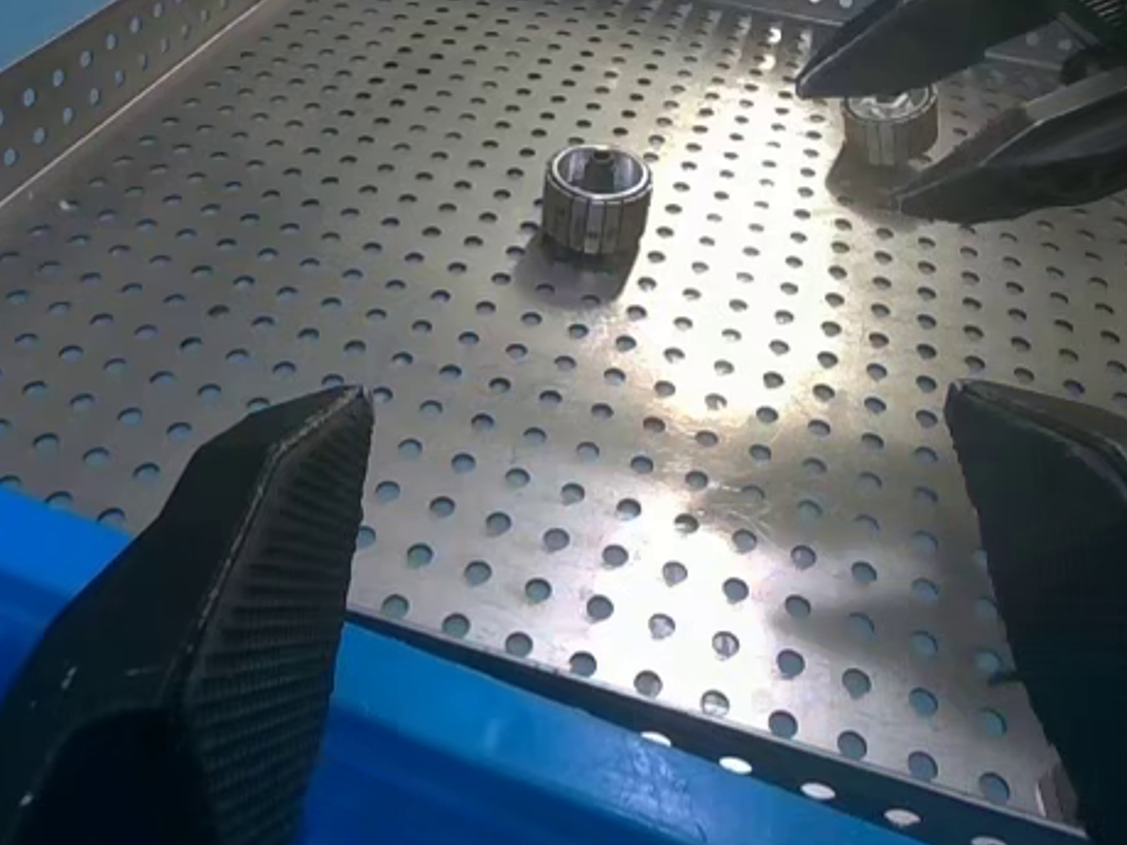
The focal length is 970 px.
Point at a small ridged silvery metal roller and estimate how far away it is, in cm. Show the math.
Position in the image: (595, 187)
Edge pixels: (586, 253), (604, 149)
Apparent size = sqrt((604 - 586)**2 + (253 - 149)**2) = 106 px
Real size ~ 3.6 cm
Depth = focal length * real size / apparent size = 970 * 3.6 / 106 = 32.9 cm
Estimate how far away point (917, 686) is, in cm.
21.3
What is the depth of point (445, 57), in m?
0.426
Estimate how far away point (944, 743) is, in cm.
20.4
